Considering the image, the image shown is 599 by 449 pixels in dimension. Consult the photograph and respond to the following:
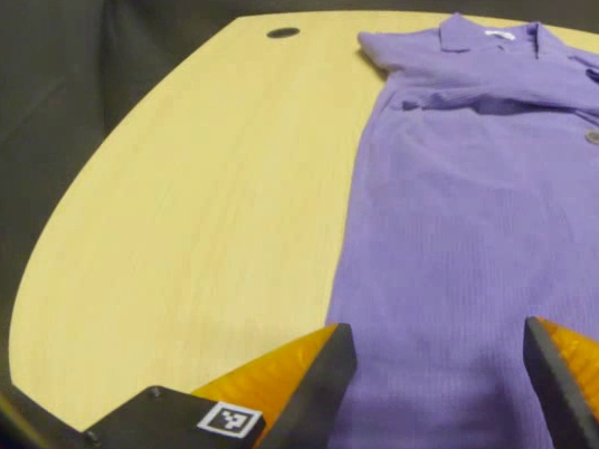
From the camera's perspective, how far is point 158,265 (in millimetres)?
269

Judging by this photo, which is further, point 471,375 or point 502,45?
point 502,45

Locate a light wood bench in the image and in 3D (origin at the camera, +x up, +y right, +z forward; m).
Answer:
(197, 216), at (0.005, -0.088, 0.296)

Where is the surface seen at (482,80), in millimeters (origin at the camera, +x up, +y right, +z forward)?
(176, 186, 315)

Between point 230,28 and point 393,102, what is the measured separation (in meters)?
0.511

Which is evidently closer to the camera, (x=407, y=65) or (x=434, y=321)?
(x=434, y=321)

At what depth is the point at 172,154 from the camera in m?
0.362

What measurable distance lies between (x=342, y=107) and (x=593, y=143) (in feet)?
0.900

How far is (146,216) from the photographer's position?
307 millimetres

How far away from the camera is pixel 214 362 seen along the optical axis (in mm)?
210

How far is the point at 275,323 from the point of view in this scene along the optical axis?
22.1 cm

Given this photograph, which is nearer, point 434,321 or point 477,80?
point 434,321

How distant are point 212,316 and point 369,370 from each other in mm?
109

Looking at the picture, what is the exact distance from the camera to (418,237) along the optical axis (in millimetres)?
235

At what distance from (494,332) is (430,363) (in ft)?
0.143

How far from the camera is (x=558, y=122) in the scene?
11.10 inches

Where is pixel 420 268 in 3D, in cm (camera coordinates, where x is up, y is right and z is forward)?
(-3.3, 7.6, 21.9)

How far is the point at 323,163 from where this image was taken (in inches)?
12.20
